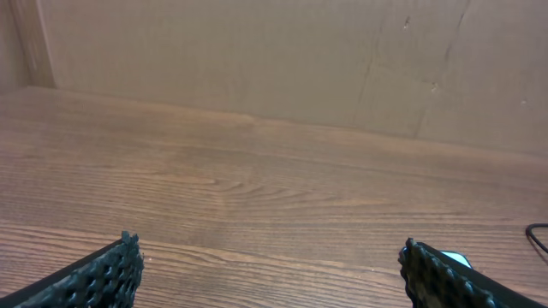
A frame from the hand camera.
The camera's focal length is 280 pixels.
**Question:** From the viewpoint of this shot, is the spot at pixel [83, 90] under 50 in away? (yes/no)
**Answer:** Yes.

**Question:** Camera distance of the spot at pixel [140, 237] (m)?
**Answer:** 0.301 m.

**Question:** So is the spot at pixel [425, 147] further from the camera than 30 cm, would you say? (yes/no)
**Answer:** Yes.

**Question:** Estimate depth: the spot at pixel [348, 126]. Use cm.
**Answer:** 62.9 cm.

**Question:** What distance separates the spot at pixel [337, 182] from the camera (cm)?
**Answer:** 43.8 cm.

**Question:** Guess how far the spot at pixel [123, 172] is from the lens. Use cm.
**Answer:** 39.3 cm.

